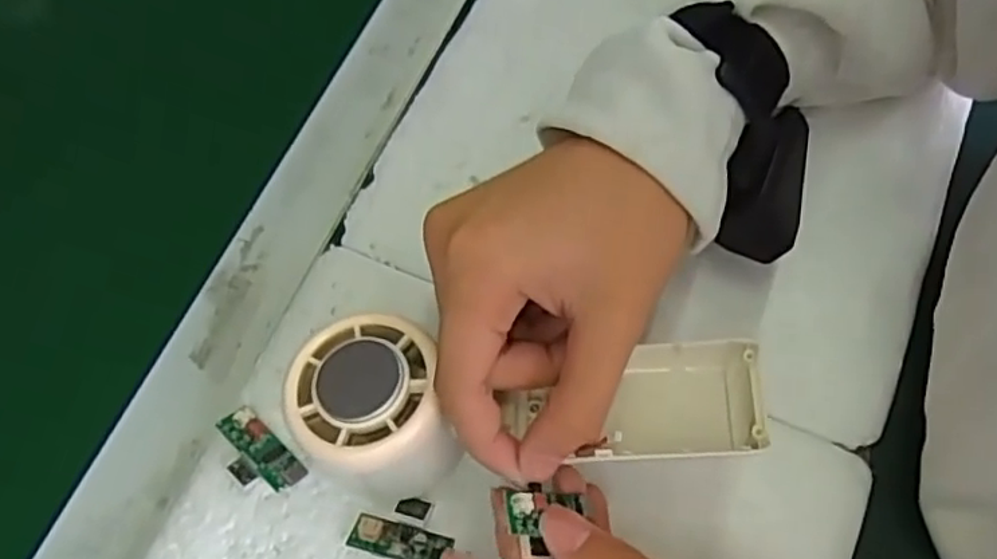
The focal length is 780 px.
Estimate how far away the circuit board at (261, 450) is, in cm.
30.8
